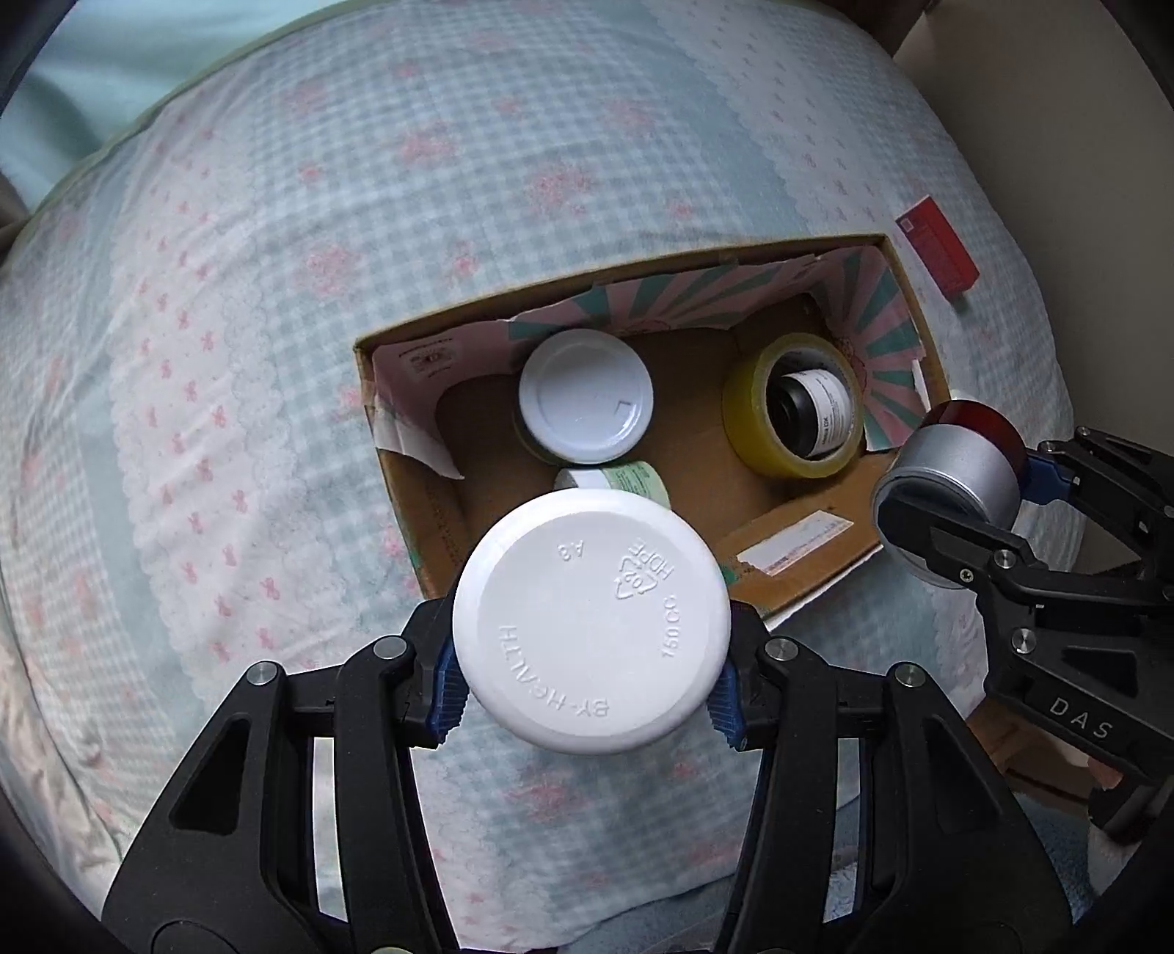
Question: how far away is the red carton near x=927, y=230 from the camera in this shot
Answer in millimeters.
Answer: 316mm

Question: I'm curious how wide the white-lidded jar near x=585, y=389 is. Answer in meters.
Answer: 0.067m

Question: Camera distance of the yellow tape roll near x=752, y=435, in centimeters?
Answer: 25.9cm

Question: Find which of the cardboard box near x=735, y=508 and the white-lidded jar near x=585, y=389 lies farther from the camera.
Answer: the cardboard box

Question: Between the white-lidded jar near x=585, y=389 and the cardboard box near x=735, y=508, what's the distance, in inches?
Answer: 5.3in

